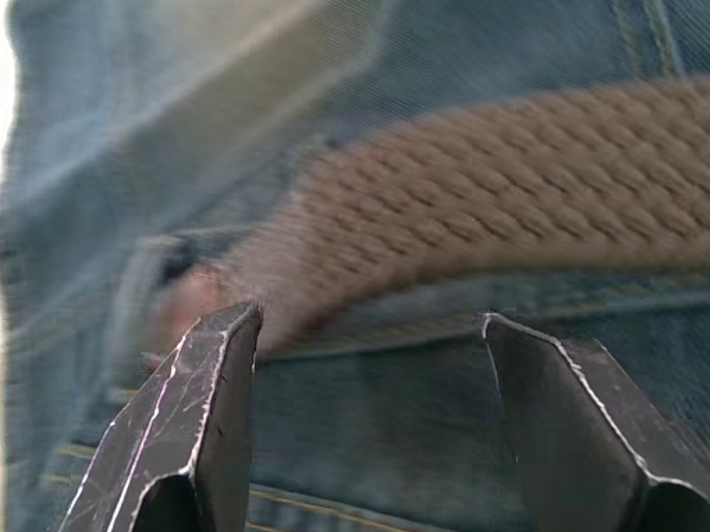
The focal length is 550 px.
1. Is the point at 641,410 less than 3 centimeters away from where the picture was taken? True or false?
false
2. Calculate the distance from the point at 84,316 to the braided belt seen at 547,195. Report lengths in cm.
17.5 centimeters
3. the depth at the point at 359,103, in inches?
6.8 inches
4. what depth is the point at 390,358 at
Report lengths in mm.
118 millimeters
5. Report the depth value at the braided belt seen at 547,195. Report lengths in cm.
8.7 centimeters
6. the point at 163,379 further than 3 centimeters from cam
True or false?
true
